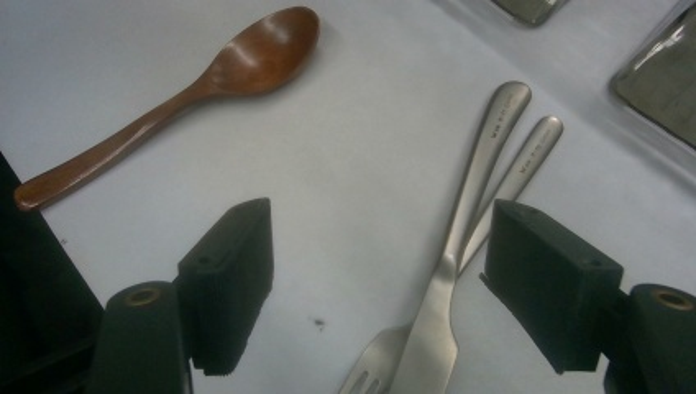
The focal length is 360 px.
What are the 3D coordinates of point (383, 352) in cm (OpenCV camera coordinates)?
(1.6, 7.0, 16.1)

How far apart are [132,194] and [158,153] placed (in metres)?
0.025

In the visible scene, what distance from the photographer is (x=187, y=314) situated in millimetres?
68

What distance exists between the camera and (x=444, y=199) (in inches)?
7.04

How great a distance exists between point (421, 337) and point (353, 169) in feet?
0.282

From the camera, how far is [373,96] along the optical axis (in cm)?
19.6

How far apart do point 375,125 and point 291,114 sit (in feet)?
0.151

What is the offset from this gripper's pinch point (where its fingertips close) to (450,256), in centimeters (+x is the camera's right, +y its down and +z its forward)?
(3.8, 2.1, 5.1)

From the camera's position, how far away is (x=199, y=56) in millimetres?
208

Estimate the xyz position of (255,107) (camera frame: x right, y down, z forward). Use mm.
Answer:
(-51, -50, 197)

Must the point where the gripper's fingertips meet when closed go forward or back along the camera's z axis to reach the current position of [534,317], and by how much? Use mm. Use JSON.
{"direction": "back", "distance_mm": 35}

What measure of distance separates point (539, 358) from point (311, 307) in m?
0.105

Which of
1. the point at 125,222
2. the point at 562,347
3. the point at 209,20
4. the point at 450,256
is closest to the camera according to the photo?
the point at 562,347

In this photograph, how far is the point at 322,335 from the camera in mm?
165

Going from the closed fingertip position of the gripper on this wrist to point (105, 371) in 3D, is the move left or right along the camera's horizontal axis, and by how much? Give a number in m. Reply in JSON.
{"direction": "left", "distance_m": 0.043}

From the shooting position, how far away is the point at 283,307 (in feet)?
0.554

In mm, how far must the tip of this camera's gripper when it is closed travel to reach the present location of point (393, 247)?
65

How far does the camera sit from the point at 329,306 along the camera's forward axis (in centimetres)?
16.8

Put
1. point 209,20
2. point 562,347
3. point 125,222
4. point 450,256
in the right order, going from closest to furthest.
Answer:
point 562,347 < point 450,256 < point 125,222 < point 209,20

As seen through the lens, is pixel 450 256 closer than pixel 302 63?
Yes

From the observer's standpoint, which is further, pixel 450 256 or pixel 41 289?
pixel 41 289

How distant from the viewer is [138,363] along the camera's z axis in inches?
2.01

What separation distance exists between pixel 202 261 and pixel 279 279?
0.347 ft

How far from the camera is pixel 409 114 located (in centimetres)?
19.2

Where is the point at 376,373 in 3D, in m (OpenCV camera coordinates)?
(0.013, 0.079, 0.159)

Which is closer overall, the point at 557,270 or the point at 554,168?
the point at 557,270

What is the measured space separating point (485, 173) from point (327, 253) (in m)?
0.087
